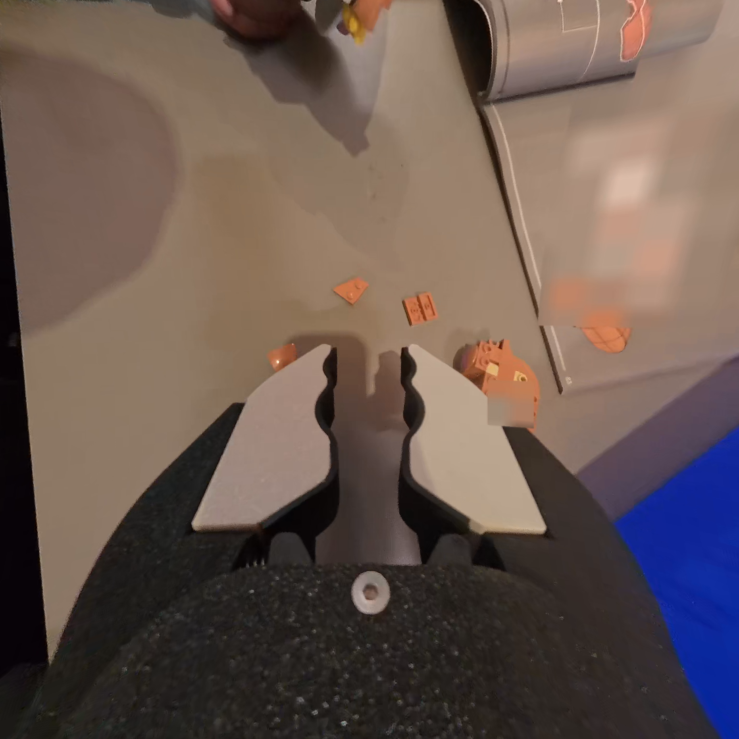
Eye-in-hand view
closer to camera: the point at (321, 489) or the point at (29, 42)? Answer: The point at (321, 489)
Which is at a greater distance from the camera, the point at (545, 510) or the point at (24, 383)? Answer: The point at (24, 383)
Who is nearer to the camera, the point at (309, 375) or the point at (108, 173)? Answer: The point at (309, 375)
